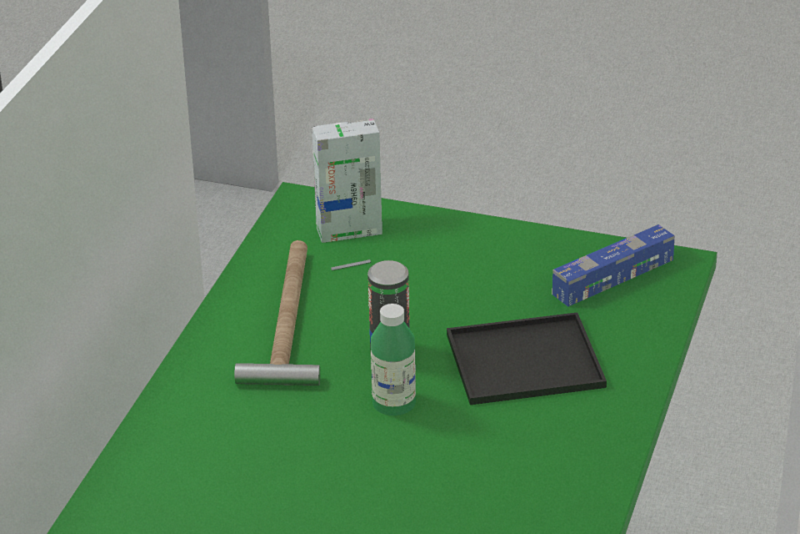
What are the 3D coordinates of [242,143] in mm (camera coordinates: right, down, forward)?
(-343, -269, 4564)

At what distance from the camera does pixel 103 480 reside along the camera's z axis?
8.504ft

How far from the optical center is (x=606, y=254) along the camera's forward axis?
2.899 meters

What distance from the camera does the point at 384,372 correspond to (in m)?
2.649

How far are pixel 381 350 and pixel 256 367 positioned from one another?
0.194m

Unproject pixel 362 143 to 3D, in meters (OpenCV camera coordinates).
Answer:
(-0.053, -0.173, 2.932)

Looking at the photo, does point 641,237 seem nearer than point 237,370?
No

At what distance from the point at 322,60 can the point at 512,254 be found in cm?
220.1

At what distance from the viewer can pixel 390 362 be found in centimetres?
263.7

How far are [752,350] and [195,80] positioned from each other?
1.328m

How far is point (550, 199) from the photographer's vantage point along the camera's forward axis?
4.573m

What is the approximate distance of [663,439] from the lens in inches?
153.51

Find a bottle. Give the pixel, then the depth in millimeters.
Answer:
[392, 363], 2638 millimeters

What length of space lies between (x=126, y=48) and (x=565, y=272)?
0.679 m

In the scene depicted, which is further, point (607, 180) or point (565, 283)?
point (607, 180)

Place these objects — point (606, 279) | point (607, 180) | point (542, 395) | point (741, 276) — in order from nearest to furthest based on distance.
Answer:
point (542, 395), point (606, 279), point (741, 276), point (607, 180)

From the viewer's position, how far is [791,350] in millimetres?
4117

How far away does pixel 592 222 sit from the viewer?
14.756 feet
